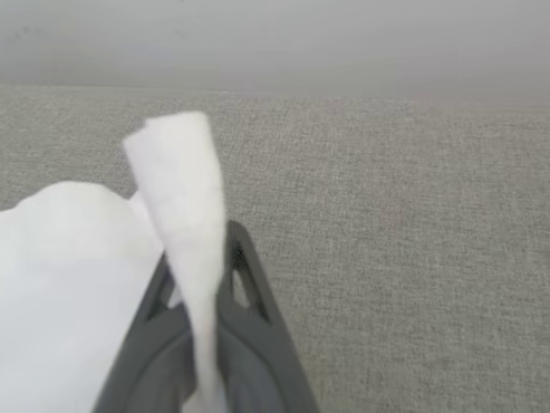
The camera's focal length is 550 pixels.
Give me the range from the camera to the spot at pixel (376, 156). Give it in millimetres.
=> Somewhere near 262 mm.
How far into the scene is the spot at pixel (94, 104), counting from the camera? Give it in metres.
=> The spot at pixel (94, 104) sits about 0.302 m away.
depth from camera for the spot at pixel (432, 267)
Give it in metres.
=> The spot at pixel (432, 267) sits about 0.223 m away.
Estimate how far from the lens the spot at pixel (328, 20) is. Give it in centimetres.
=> 48.0 cm.
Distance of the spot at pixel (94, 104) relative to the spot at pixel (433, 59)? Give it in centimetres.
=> It comes to 32.5 cm.
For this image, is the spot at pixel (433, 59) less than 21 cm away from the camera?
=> No.
